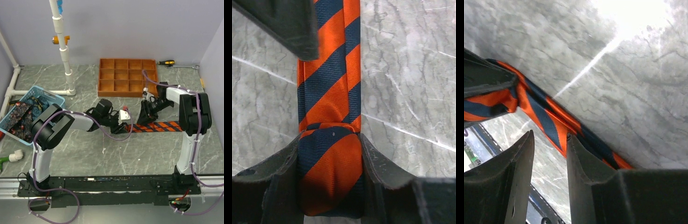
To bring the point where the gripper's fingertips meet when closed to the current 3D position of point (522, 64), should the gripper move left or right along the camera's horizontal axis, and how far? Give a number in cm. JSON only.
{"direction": "left", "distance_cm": 2.4}

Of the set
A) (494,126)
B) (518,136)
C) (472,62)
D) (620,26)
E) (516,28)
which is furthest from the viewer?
(494,126)

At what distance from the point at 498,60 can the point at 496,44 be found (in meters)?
0.018

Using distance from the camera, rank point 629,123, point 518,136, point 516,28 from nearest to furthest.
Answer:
point 629,123 < point 516,28 < point 518,136

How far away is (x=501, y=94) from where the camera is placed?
175 millimetres

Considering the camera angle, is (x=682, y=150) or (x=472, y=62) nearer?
(x=682, y=150)

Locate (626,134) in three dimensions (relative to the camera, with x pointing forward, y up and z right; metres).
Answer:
(0.121, -0.013, 0.029)

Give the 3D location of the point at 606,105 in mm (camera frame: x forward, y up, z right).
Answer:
(120, 4, 17)

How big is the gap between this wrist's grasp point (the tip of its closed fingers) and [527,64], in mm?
59

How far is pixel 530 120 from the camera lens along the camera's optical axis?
213 mm

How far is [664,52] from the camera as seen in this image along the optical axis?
0.082 meters

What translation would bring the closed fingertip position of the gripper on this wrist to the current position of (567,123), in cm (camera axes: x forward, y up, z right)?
(0.7, 0.9, 1.3)

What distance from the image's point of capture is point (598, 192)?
46 mm

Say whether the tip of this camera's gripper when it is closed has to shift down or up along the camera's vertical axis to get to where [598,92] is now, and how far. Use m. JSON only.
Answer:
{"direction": "up", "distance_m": 0.029}

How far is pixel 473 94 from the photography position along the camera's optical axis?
15.5cm

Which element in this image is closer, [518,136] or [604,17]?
[604,17]

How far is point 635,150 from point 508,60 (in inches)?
5.04

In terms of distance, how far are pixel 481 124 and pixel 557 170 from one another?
270 millimetres

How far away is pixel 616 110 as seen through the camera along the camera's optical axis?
11.7cm

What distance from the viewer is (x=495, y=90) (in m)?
0.163

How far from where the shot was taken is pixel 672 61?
8.1 centimetres

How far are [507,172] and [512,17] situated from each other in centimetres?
11.1

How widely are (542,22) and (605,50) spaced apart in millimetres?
46

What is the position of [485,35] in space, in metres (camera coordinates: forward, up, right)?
(0.180, 0.071, -0.085)

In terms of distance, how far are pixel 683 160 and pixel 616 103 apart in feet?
0.139

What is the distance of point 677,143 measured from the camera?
0.100m

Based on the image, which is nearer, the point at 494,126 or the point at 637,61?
the point at 637,61
